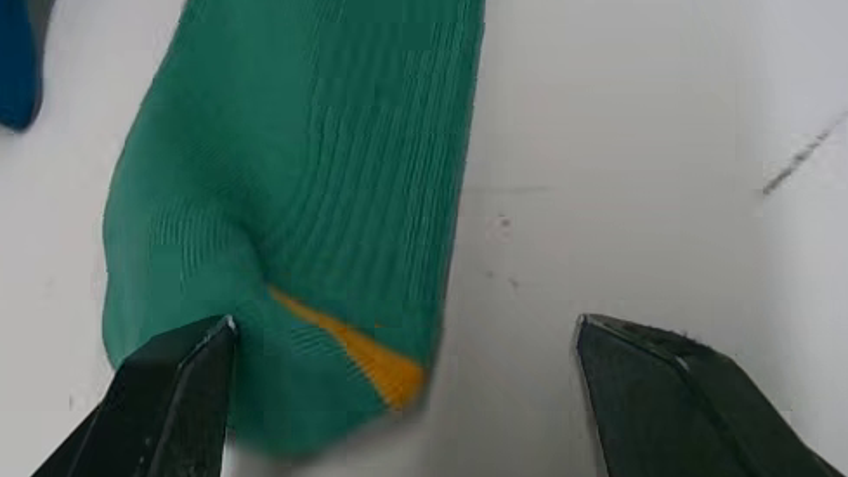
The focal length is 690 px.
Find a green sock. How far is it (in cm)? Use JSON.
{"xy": [283, 198], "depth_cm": 11.3}
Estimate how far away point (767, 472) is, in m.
0.06
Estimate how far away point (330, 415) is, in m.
0.09
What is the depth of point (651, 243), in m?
0.11
